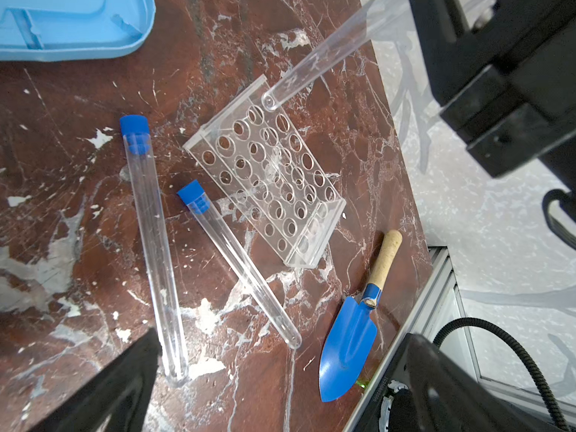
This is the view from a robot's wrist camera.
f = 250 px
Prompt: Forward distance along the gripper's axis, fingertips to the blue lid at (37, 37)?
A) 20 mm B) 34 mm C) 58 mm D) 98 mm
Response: D

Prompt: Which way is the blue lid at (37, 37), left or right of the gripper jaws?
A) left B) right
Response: A

